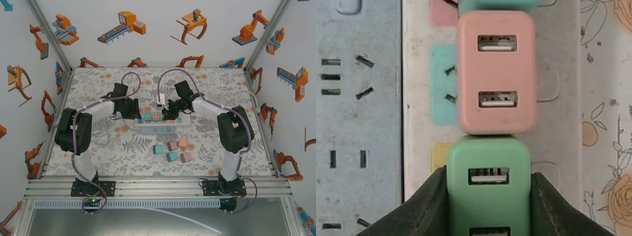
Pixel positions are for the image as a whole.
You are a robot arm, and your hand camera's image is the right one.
### What's the distance from my viewpoint to the white power strip near x=562, y=88? Round it.
About 18 centimeters

### Report the longest visible dimension of the pink plug near x=496, y=72. Round it.
About 4 centimeters

### would the pink plug near x=496, y=72 be more than 5.7 centimeters across
(yes/no)
No

### Measure how far the pink plug near x=496, y=72 and the white power strip near x=562, y=88 are from each other. Round it.
About 6 centimeters

